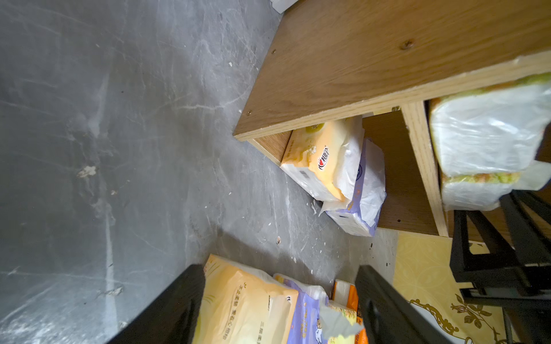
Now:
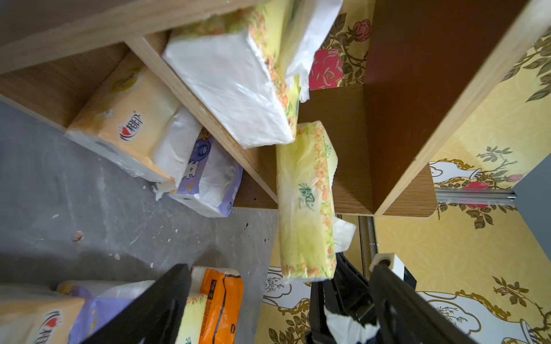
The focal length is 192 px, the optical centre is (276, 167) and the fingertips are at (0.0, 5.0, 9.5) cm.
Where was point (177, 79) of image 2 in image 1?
[425, 125]
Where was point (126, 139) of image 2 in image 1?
[321, 168]
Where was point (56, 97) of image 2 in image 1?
[276, 141]
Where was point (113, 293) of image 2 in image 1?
[309, 292]
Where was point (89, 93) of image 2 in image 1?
[289, 135]
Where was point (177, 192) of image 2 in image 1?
[338, 210]
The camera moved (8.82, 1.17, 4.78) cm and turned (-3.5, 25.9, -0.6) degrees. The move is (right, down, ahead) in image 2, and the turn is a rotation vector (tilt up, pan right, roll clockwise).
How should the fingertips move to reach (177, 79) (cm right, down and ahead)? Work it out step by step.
In image 1: (425, 125)
Lens distortion: small
Corrected for the turn = (425, 125) rotated by (3.5, -25.9, 0.6) degrees = (318, 123)
Disparity in x = 318 - 177 = 141 px
Pixels from centre = 318 - 276 = 42 px
Depth = (focal length * move right - pixels from centre * move ahead) / disparity = (192 * 8.82 - 42 * 4.78) / 141 = (1693.44 - 200.76) / 141 = 1492.68 / 141 = 10.6 cm
Right of the camera: about -5.5 cm
Down from the camera: about -4.5 cm
Offset = (right, down, depth) - fingertips = (-5.5, -4.5, 10.6) - (0.0, 5.0, 9.5) = (-5.5, -9.5, 1.1) cm
Would the fingertips close on that exact spot? no
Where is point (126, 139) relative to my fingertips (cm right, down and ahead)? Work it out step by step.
In image 1: (321, 168)
Lens distortion: small
Corrected for the turn = (321, 168) rotated by (3.5, -25.9, 0.6) degrees = (233, 156)
Disparity in x = 233 - 126 = 107 px
Pixels from centre = 233 - 276 = -43 px
Depth = (focal length * move right - pixels from centre * move ahead) / disparity = (192 * 8.82 - (-43) * 4.78) / 107 = (1693.44 - (-205.54)) / 107 = 1898.98 / 107 = 17.7 cm
Right of the camera: about -13.8 cm
Down from the camera: about -2.4 cm
Offset = (right, down, depth) - fingertips = (-13.8, -2.4, 17.7) - (0.0, 5.0, 9.5) = (-13.8, -7.4, 8.2) cm
Would the fingertips close on that exact spot? no
